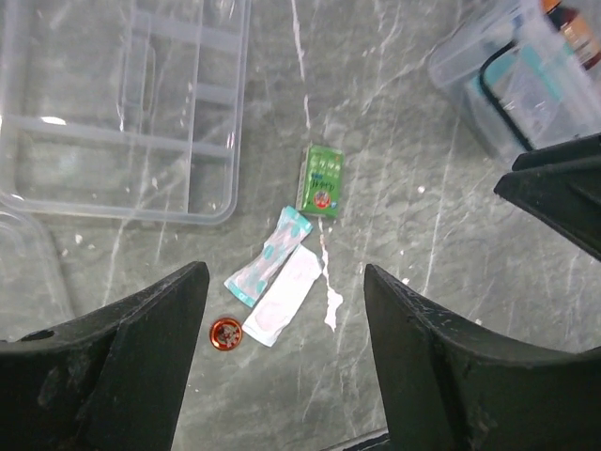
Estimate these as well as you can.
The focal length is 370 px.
I'd like the distance from the camera to the spot at pixel (583, 332). Use a full sentence.
Answer:
Looking through the camera, the spot at pixel (583, 332) is about 45.9 cm away.
Give me the depth of the spot at pixel (151, 34). Use a full sentence.
Answer:
The depth of the spot at pixel (151, 34) is 28.6 cm.
Which one is closer to the lens, the spot at pixel (233, 412) or the spot at pixel (21, 421), in this image? Use a full sentence.
Answer:
Between the spot at pixel (233, 412) and the spot at pixel (21, 421), the lens is nearest to the spot at pixel (21, 421).
Of the two, the spot at pixel (191, 98) and the spot at pixel (520, 107), which one is farther back? Use a full sentence.
Answer:
Given the spot at pixel (191, 98) and the spot at pixel (520, 107), the farther one from the lens is the spot at pixel (520, 107).
So how far away from us is the spot at pixel (224, 231) in this picture? Use a full sentence.
Answer:
The spot at pixel (224, 231) has a depth from the camera of 30.2 cm.
